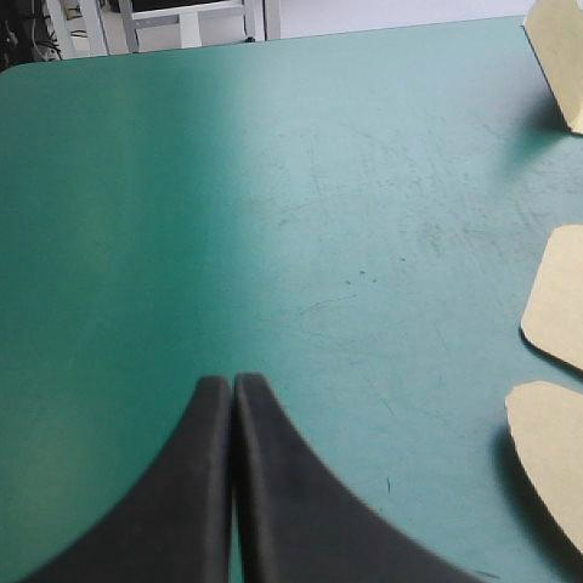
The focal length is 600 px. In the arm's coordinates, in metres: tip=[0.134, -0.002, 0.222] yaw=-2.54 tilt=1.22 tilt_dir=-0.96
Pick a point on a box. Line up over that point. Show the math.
Box: pixel (571, 304)
Where the gripper would land: below the image
Offset right in the image ≈ 0.186 m
Offset up in the image ≈ 0.165 m
Image right, in the arm's axes = (cos(yaw), sin(yaw)) = (cos(-2.54), sin(-2.54)) = (-0.824, -0.566)
Image up, in the arm's axes = (-sin(yaw), cos(yaw)) = (0.566, -0.824)
Move = offset right × image right + offset up × image up = 0.186 × (-0.824, -0.566) + 0.165 × (0.566, -0.824) = (-0.060, -0.241) m
Goal = tip + move = (0.134, -0.002) + (-0.060, -0.241) = (0.074, -0.243) m
Distance to move = √((-0.060)² + (-0.241)²) = 0.248 m
Lined up already (within 0.02 m)? 0.248 ≥ 0.02, so no
